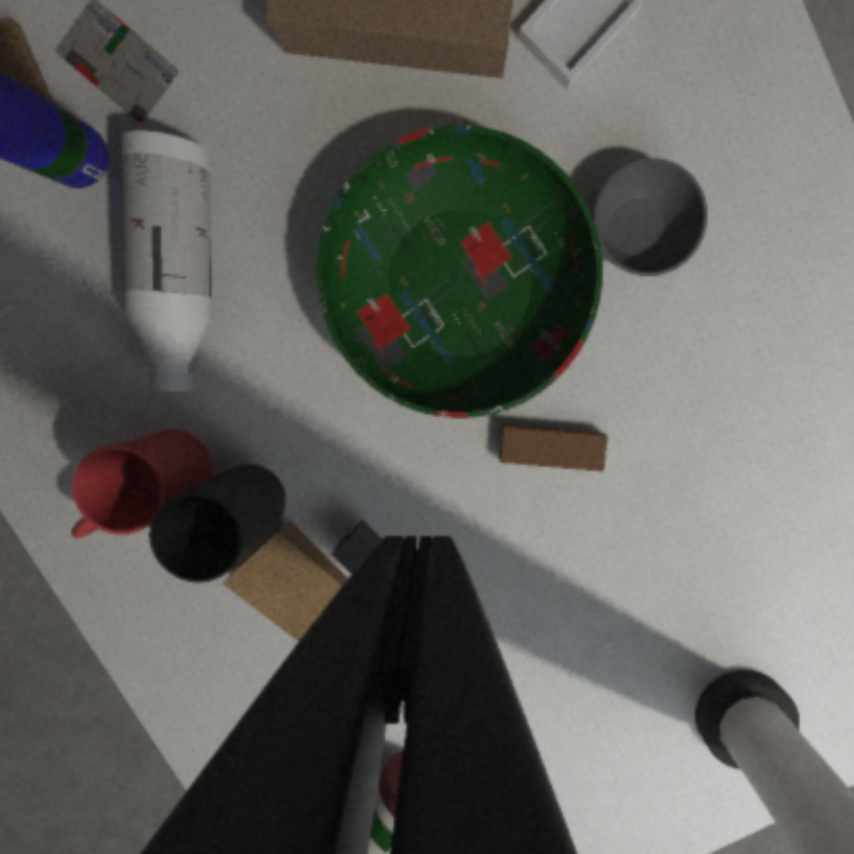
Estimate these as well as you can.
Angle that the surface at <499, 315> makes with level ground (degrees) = 0
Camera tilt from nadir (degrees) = 9
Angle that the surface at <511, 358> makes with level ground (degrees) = 33
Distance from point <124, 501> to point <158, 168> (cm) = 26.2
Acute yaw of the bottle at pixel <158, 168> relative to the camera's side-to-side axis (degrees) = 88
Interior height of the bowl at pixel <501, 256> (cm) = 5.3
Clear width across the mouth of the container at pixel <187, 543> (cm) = 6.2
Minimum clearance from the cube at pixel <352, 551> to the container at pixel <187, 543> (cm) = 5.5
